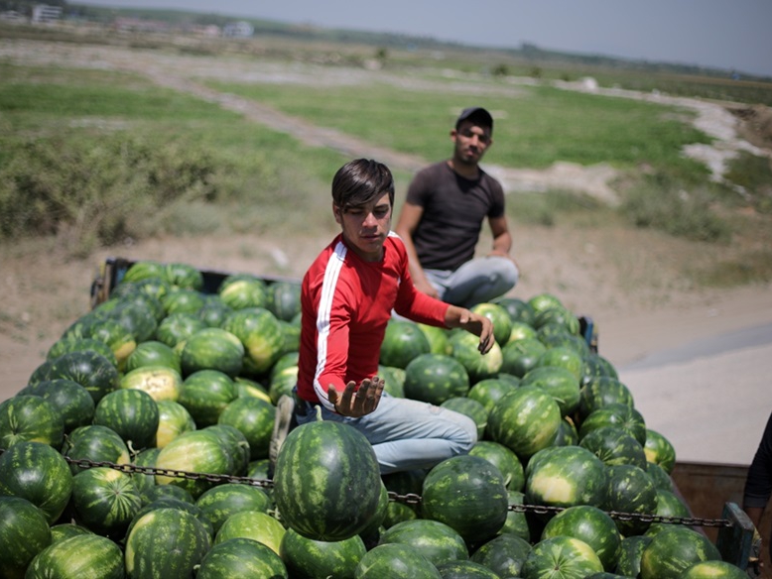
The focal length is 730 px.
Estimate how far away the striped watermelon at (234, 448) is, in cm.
375.2
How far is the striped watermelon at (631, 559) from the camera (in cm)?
321.3
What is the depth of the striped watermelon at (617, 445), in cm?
380.1
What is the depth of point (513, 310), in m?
5.54
